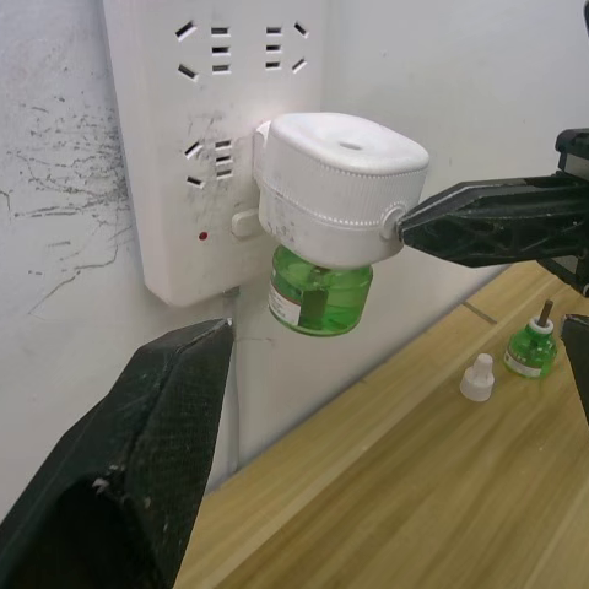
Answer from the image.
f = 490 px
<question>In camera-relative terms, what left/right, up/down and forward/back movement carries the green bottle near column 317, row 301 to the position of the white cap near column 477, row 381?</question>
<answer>11.5 cm right, 7.3 cm down, 23.7 cm forward</answer>
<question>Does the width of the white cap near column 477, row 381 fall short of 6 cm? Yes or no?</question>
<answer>Yes</answer>
